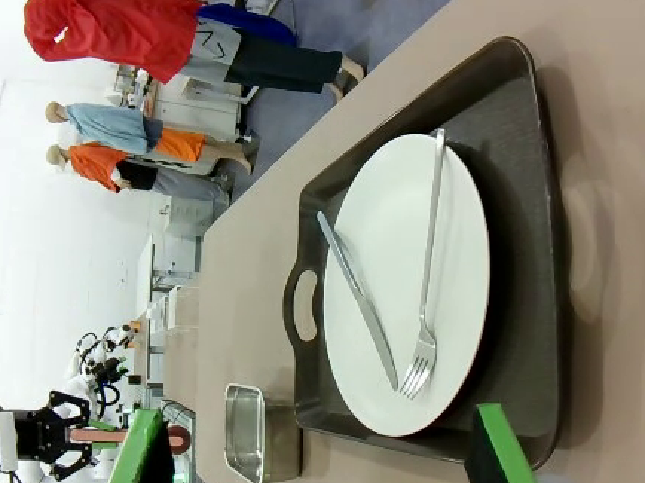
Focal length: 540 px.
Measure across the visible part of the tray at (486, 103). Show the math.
Real size ≈ 29.5 cm
Opposite edges: (421, 94), (428, 455)
Apparent size = √((428 - 421)² + (455 - 94)²) = 361 px
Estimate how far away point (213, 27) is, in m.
2.156
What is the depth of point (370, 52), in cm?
244.8
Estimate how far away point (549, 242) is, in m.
0.335
